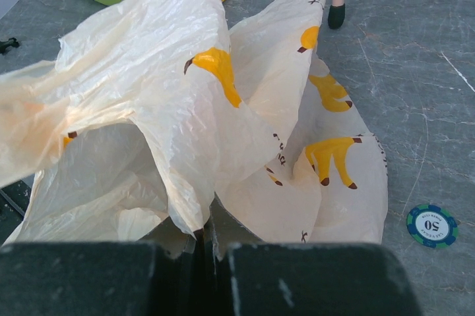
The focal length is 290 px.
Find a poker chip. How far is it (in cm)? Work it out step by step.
Pixel: (432, 225)
Opposite edges: (432, 205), (432, 247)
Apparent size = 247 - 205 = 42 px
Physical size ≈ 3.9 cm
Depth = focal length * physical size / apparent size = 290 * 3.9 / 42 = 26.9 cm
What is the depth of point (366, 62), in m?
0.342
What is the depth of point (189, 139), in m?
0.098
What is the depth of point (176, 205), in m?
0.092
